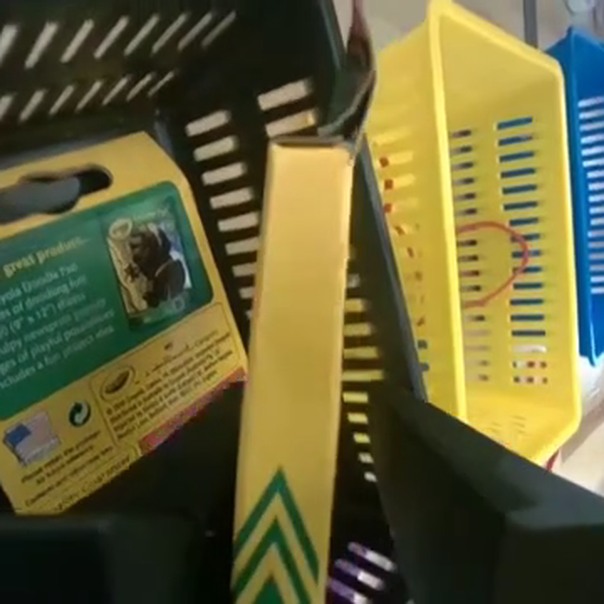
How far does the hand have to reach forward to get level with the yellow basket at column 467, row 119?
Approximately 15.6 cm
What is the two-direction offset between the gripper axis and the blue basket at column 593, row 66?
Right 16.8 cm, up 7.9 cm
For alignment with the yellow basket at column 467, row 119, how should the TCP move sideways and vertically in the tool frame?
Right 7.8 cm, up 5.2 cm
